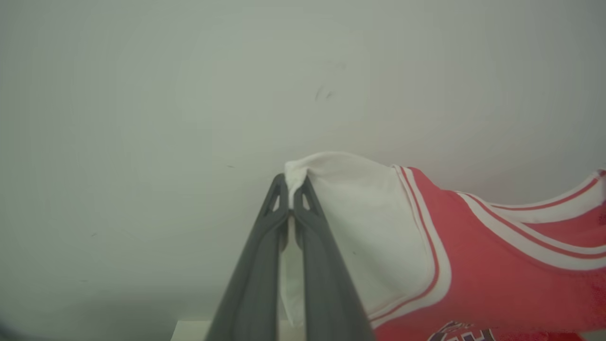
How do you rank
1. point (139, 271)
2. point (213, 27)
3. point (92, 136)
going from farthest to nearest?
1. point (139, 271)
2. point (92, 136)
3. point (213, 27)

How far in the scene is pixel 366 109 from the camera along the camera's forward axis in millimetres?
266

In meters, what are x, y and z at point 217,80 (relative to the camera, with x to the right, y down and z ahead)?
(-0.092, -0.091, 0.253)

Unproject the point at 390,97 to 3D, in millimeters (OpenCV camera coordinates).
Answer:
(101, -74, 260)

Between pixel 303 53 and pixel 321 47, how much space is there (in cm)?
2.0

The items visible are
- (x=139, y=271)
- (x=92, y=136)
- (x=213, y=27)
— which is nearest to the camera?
(x=213, y=27)

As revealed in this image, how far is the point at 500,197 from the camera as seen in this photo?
0.319m

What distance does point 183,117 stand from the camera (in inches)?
10.67

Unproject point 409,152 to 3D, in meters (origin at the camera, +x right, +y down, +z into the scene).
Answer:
(0.137, -0.014, 0.289)

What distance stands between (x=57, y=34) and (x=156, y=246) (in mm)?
279

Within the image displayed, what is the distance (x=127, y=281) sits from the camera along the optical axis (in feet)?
1.120

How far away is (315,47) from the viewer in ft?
0.782

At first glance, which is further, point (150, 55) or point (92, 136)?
point (92, 136)

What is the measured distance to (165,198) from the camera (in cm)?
29.8

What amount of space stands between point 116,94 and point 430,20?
13.80 inches

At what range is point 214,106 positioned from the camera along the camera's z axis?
0.265 meters

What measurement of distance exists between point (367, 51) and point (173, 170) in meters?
0.271

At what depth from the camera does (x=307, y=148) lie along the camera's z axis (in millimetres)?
287

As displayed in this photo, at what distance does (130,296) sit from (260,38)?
42.4 cm

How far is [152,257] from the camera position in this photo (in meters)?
0.328

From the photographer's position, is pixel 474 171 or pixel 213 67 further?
pixel 474 171

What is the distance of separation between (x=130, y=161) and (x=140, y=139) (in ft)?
0.109
